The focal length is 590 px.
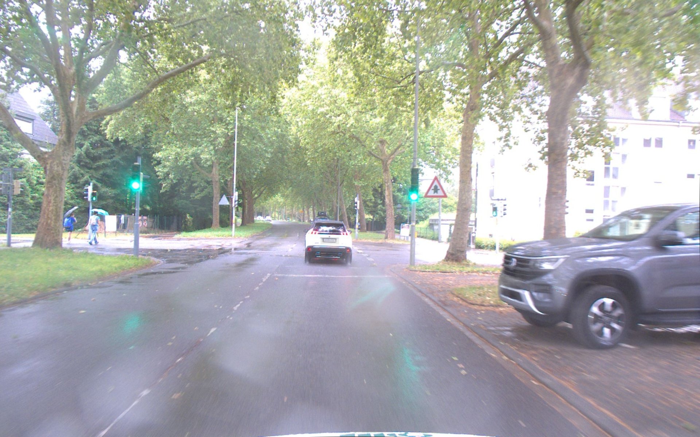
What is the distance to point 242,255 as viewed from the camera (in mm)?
25012

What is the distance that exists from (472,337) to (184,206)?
194ft

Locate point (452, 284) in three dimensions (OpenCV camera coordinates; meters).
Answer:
(2.37, 1.63, 14.36)

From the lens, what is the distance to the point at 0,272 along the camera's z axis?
44.3 feet

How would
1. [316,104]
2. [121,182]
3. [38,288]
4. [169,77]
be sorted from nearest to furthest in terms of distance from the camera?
[38,288] → [169,77] → [316,104] → [121,182]

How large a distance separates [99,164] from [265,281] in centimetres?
4095

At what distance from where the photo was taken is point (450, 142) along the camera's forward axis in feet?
135

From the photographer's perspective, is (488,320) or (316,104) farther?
(316,104)

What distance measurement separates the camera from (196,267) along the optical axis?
18.5m

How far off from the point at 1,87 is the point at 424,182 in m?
17.7

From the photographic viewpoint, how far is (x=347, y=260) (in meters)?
21.3

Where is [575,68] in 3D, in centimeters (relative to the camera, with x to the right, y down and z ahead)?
(453, -288, 1212)

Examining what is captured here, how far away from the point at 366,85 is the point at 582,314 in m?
19.6

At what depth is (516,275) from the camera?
8165 millimetres

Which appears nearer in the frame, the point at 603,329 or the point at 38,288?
the point at 603,329

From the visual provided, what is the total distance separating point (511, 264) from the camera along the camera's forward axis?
813 centimetres

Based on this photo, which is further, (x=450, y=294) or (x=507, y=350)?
(x=450, y=294)

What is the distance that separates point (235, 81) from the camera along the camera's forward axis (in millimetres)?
23347

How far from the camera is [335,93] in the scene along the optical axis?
3783 centimetres

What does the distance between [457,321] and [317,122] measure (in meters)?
32.0

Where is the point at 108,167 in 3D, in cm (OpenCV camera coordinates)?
(-2276, -417, 5428)

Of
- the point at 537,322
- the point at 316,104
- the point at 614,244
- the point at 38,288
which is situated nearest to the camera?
the point at 614,244

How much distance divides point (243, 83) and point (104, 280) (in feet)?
36.9
